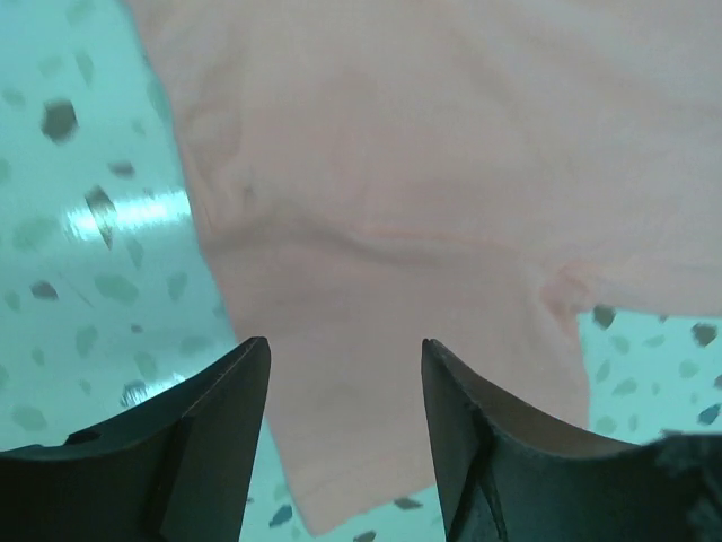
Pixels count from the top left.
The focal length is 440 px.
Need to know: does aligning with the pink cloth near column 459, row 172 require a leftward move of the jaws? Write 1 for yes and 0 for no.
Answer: 0
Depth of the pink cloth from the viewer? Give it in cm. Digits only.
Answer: 22.9
